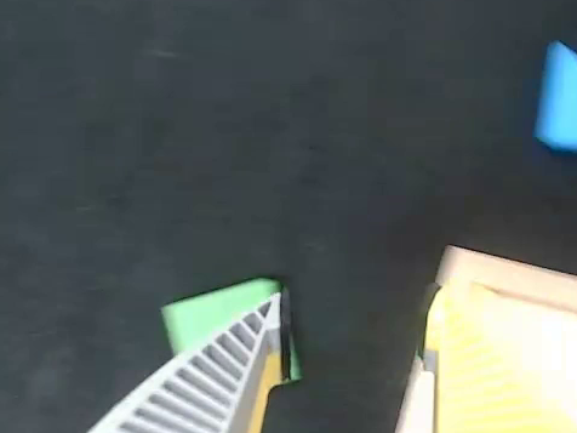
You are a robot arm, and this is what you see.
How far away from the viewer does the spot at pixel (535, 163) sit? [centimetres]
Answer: 18.7cm
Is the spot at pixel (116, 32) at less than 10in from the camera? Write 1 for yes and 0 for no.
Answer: 1
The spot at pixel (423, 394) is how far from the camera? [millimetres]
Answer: 185mm
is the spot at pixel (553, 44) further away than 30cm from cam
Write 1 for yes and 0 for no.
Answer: 0
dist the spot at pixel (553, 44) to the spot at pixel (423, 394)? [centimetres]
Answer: 12.7cm
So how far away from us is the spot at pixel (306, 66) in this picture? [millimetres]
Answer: 186mm
